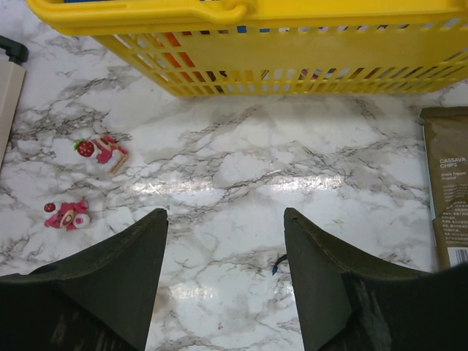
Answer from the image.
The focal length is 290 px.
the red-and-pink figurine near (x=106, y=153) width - 6.3 centimeters.
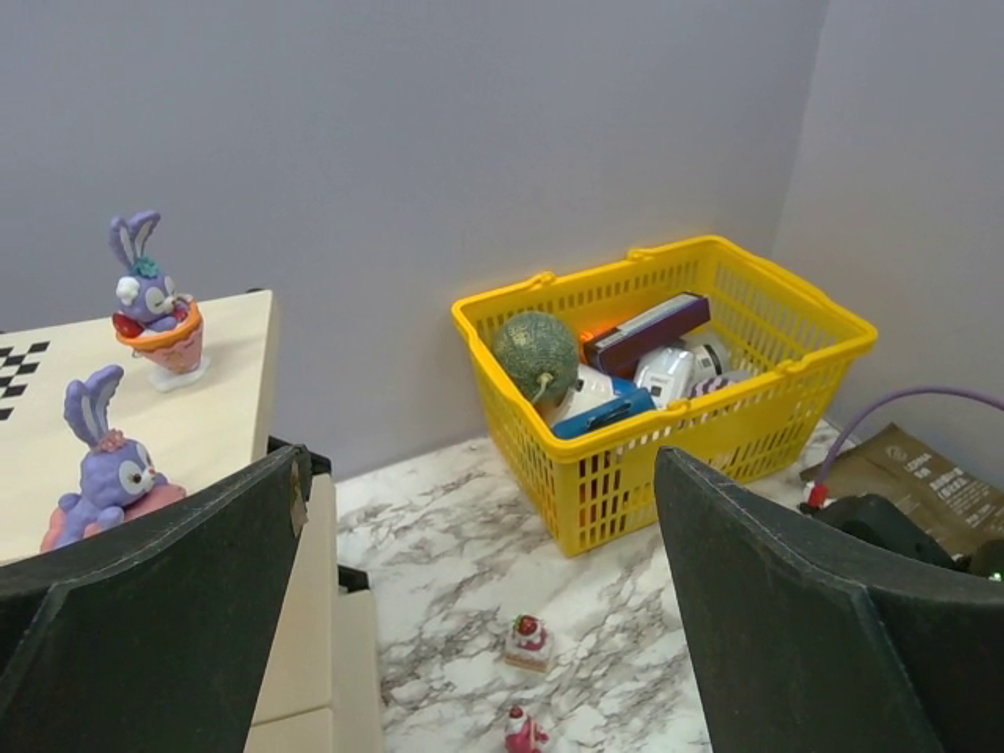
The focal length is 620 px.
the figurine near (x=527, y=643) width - 4.6 centimeters.
